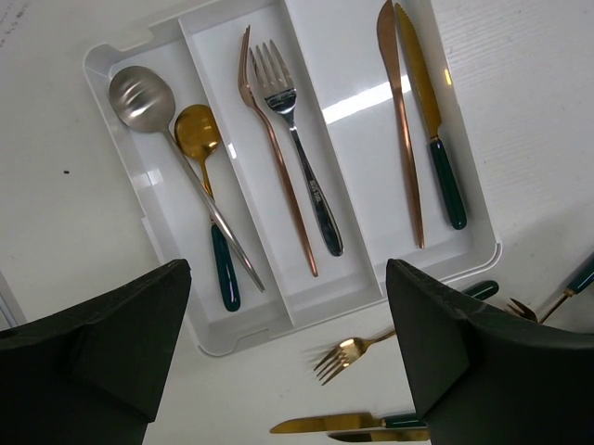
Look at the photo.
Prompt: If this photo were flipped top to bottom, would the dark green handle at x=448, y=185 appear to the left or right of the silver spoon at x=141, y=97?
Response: right

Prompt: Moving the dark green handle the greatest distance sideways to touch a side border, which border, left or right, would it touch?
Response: left

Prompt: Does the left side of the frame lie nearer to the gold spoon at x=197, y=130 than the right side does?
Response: yes

